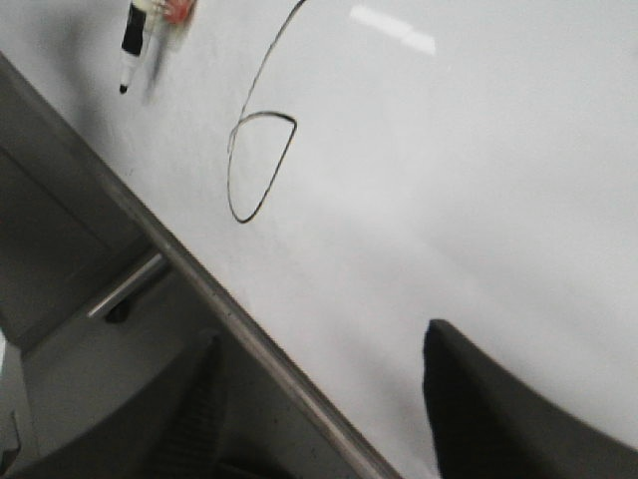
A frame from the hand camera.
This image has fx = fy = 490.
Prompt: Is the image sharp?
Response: No, it is rather soft and blurry, especially around the dark shapes at the bottom.

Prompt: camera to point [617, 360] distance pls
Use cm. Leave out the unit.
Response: 16.8

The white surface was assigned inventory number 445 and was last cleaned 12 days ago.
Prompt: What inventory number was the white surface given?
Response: Number 445

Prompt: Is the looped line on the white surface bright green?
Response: No, the looped line is dark.

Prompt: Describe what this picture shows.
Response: A tilted view of a white surface with a line drawn in a loop on it, a marker near the top left, and dark gripper fingers at the bottom.

